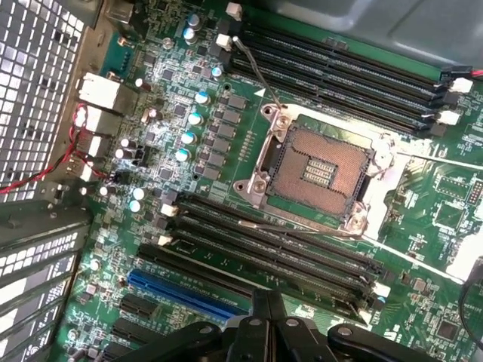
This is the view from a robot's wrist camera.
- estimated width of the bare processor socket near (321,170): 0.087 m.
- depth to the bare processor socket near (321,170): 0.205 m.
